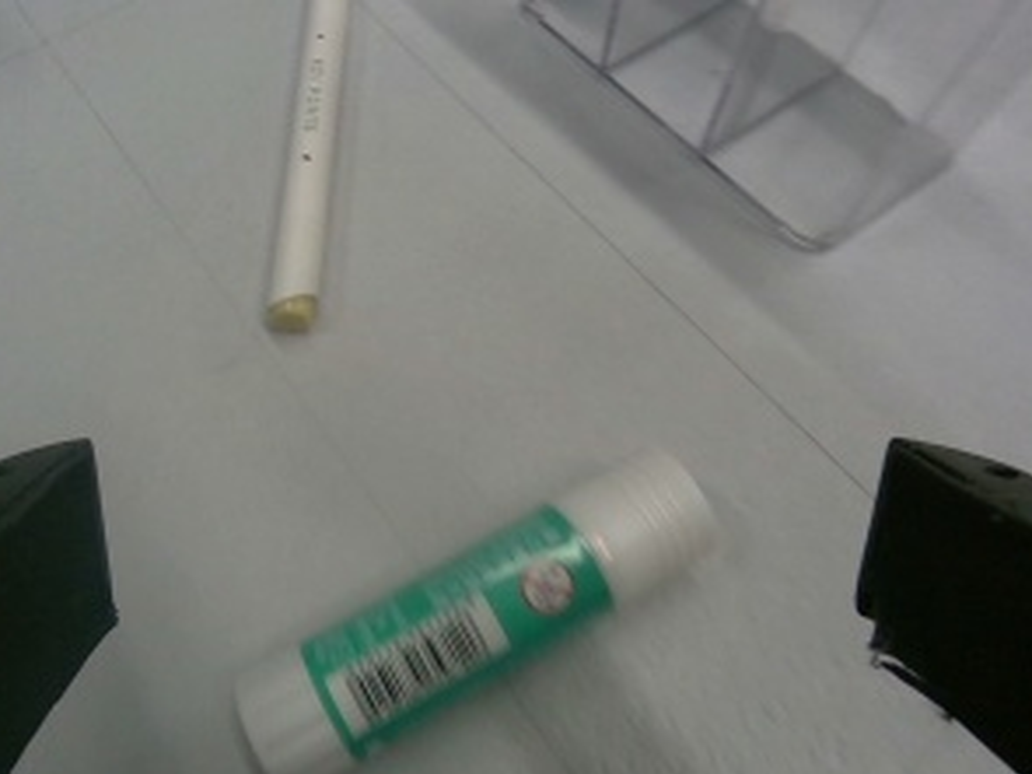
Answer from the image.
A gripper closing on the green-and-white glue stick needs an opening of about 2.2 cm.
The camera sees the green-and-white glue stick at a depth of 13.7 cm.
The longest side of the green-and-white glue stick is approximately 9.7 cm.
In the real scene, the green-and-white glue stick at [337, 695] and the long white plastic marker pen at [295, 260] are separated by 10.8 cm, point to point.
